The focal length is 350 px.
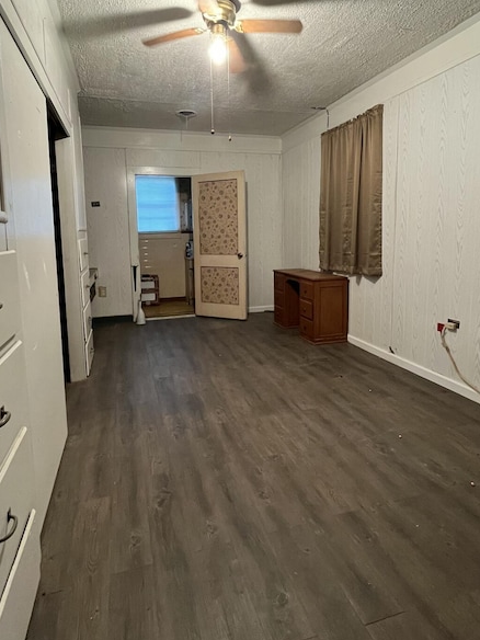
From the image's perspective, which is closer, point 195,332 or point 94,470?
point 94,470

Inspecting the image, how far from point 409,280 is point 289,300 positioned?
1581mm

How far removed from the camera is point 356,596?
129 cm

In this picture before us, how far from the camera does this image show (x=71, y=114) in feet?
8.38

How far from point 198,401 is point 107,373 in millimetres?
996

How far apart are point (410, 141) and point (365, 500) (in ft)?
8.51

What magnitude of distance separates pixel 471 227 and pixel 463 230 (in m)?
0.07

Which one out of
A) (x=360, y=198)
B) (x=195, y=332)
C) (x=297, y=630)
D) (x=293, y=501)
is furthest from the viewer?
(x=195, y=332)

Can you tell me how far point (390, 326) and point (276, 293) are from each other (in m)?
1.57

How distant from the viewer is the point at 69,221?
2.51 meters

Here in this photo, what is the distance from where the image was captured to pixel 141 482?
5.88ft

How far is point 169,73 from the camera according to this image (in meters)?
2.71

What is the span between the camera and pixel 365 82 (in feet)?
9.96

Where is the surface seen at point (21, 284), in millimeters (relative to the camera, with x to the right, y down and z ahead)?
(-785, -139, 1215)

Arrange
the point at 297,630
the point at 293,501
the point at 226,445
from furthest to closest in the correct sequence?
1. the point at 226,445
2. the point at 293,501
3. the point at 297,630

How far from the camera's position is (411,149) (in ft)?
8.89

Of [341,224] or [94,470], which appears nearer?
[94,470]

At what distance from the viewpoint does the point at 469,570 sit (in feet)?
4.56

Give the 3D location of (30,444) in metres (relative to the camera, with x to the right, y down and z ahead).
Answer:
(-0.69, 0.39, 1.18)

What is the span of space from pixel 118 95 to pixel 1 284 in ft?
10.4

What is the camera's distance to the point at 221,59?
1.94 m

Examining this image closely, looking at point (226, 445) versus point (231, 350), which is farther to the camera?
point (231, 350)

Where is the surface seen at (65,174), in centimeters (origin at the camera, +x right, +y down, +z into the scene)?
(-131, -110, 243)
